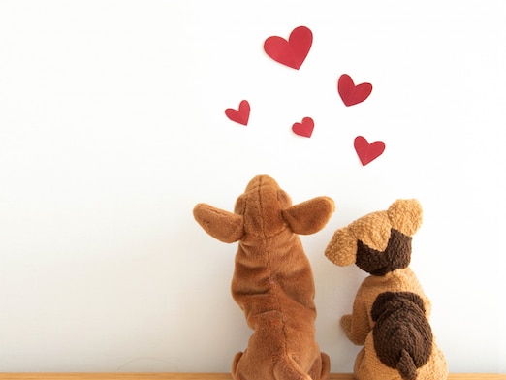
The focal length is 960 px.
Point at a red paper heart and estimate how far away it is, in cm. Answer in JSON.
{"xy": [290, 47], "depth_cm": 94.1}
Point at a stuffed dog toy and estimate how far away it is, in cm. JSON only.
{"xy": [273, 286], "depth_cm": 89.1}
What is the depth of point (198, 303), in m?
0.97
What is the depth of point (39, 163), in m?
0.97
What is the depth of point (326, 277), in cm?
95.4
